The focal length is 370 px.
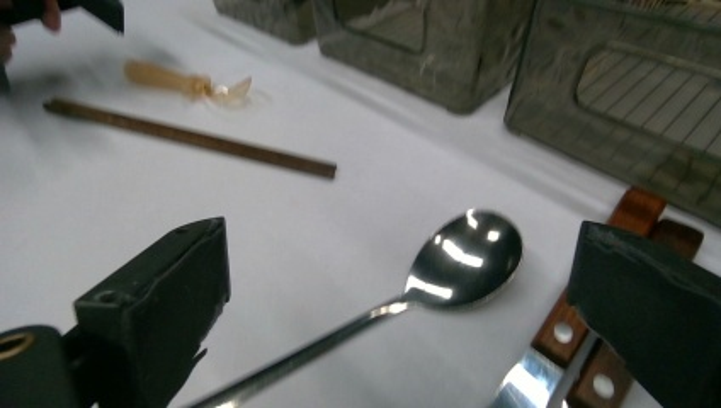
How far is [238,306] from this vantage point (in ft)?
0.52

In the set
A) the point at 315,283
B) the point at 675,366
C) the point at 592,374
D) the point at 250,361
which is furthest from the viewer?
the point at 315,283

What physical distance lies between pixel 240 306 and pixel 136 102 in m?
0.21

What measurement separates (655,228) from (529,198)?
5.1cm

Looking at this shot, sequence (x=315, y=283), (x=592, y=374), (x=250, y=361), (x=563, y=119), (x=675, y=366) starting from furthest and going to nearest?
(x=563, y=119) > (x=315, y=283) > (x=250, y=361) > (x=592, y=374) > (x=675, y=366)

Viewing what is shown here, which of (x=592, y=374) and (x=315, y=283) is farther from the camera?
(x=315, y=283)

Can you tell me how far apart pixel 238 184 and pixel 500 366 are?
0.522 ft

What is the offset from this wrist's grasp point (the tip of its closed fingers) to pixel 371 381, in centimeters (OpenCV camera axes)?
(-0.5, 5.7, 2.0)

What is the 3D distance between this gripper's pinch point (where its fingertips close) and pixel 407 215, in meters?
0.07

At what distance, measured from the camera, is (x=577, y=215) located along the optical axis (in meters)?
0.17

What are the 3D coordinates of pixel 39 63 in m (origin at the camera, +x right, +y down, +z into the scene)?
(-0.307, -0.135, 0.352)

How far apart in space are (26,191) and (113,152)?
0.05 m

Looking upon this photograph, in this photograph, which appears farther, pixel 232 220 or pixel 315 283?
pixel 232 220

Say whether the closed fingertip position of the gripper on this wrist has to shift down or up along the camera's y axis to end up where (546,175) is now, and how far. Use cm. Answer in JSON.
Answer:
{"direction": "up", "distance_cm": 2.1}

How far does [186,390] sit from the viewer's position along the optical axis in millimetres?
136

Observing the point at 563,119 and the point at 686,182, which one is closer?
the point at 686,182

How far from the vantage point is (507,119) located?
21.3 cm

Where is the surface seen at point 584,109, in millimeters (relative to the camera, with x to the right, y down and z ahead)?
(107, -45, 175)

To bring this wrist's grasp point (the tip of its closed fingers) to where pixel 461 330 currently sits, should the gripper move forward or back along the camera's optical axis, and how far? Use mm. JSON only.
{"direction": "forward", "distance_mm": 29}

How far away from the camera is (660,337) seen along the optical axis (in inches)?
2.60

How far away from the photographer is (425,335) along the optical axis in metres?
0.14

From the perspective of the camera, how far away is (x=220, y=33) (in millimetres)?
361

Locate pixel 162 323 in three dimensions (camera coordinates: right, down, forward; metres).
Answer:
(-0.033, 0.020, 0.061)

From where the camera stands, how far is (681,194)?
16.3 centimetres

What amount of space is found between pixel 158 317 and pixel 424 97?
0.720 feet

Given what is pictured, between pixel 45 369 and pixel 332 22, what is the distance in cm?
27.4

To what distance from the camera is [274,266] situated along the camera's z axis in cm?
17.1
